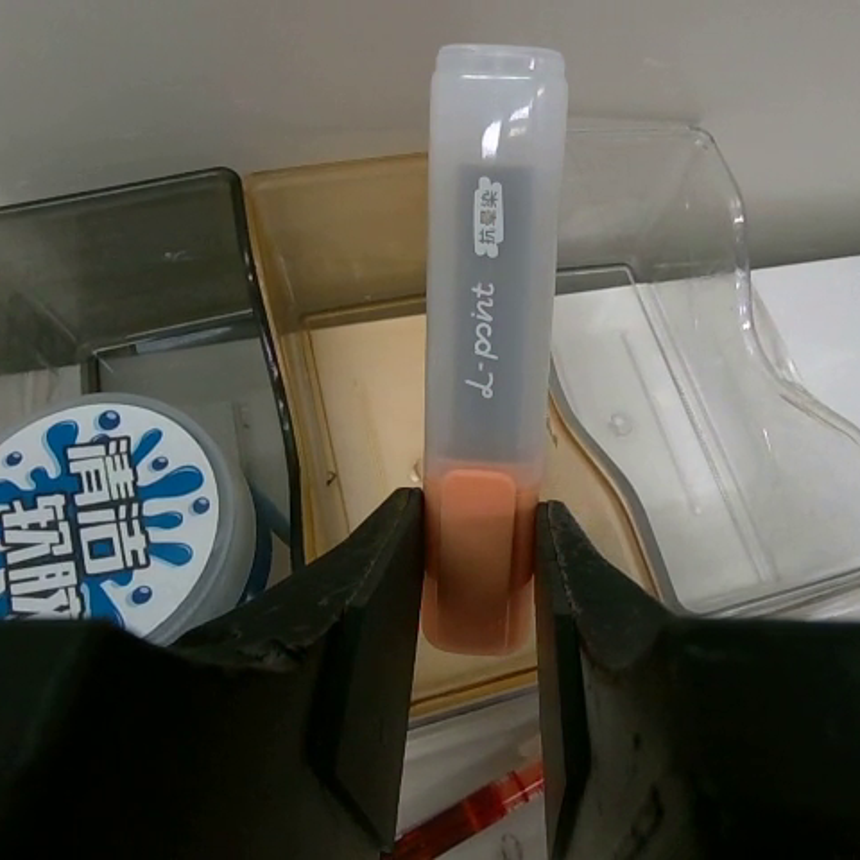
**Question:** Please report the distance between the fingertips and the red pen.
**Answer:** 0.101 m, roughly.

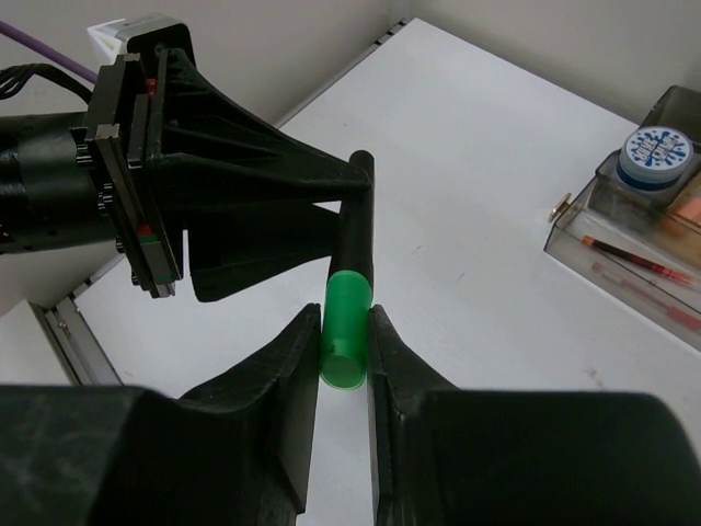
**Question:** Please report the distance between the fingertips and the green-ended highlighter.
**Answer:** 0.012 m, roughly.

